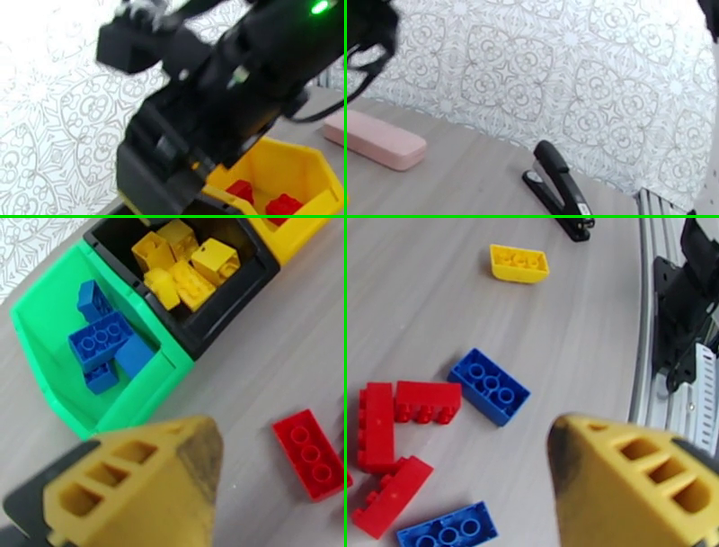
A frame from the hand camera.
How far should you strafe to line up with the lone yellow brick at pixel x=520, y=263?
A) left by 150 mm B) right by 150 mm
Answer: B) right by 150 mm
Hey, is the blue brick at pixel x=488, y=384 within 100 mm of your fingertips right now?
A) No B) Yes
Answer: A) No
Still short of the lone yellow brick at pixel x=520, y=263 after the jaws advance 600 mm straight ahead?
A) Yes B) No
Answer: B) No
